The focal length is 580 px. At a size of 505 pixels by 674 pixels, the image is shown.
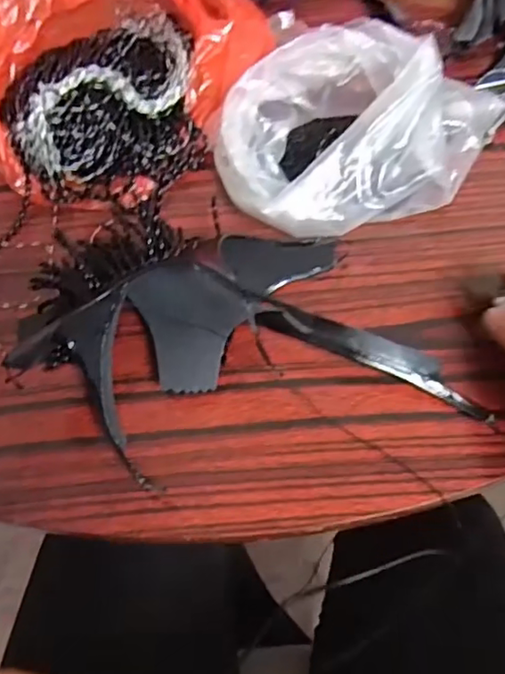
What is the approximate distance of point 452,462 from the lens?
338mm

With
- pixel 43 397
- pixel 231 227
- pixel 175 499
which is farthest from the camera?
pixel 231 227

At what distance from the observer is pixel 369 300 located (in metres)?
0.39

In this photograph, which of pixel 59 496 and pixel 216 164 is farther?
pixel 216 164

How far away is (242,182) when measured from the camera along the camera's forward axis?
40.1cm

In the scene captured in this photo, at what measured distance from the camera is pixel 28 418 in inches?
14.20

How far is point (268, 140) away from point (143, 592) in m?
0.36

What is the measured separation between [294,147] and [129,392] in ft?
0.74

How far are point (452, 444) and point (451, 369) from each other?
46 mm

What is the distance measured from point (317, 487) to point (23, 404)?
0.19 metres

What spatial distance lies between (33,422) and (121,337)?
79 mm

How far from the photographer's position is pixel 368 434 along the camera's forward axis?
34.6cm

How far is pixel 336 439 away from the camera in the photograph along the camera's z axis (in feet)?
1.13

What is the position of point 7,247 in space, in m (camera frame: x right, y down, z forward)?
(-0.177, -0.063, 0.415)

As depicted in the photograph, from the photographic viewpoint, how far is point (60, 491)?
33.4 centimetres

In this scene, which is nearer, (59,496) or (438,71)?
(59,496)

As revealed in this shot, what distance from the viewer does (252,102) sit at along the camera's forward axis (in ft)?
1.38

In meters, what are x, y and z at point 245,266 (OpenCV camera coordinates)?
(-0.005, -0.045, 0.379)

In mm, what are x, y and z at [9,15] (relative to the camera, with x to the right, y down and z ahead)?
(-181, -237, 437)

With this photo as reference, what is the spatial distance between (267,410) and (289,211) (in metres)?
0.13

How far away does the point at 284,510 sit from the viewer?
32.2 cm

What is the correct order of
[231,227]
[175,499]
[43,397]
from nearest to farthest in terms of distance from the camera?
[175,499]
[43,397]
[231,227]

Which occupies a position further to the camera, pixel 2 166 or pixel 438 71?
pixel 2 166
